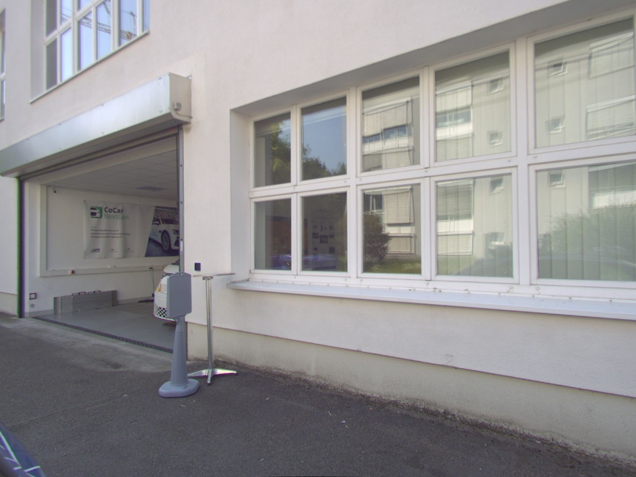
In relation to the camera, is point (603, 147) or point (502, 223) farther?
point (502, 223)

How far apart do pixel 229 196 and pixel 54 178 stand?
249 inches

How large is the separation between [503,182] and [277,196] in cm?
247

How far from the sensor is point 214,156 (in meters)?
5.02

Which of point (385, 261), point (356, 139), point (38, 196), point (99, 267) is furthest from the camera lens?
point (99, 267)

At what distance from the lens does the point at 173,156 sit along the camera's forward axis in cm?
653

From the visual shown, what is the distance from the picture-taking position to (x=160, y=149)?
21.0 feet

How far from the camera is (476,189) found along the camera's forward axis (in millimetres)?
3722

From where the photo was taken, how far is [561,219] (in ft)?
11.0

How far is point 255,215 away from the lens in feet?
16.8

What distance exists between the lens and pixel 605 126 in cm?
319

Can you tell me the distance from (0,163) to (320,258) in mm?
8571

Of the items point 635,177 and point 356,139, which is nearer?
point 635,177

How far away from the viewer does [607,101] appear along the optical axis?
3.17m

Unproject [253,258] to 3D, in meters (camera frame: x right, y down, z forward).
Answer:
(-0.84, 0.25, 5.07)

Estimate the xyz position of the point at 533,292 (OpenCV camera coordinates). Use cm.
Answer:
(171, 42, 318)

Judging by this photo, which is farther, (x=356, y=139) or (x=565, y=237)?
(x=356, y=139)

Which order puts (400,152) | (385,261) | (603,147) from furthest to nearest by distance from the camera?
1. (385,261)
2. (400,152)
3. (603,147)

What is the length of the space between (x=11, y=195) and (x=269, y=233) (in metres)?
7.80

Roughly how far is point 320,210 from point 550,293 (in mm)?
5126

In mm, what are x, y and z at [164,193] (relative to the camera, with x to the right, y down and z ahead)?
(-4196, -1199, 10786)

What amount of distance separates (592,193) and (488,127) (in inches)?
40.0

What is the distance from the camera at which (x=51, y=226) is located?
9.60m
